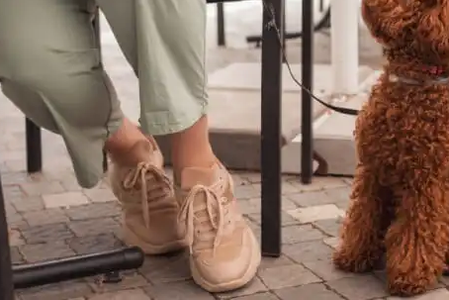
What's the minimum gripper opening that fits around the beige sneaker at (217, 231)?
11.5 cm

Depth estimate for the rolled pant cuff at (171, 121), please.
279.8 cm

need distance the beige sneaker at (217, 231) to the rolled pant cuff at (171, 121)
29.4 cm

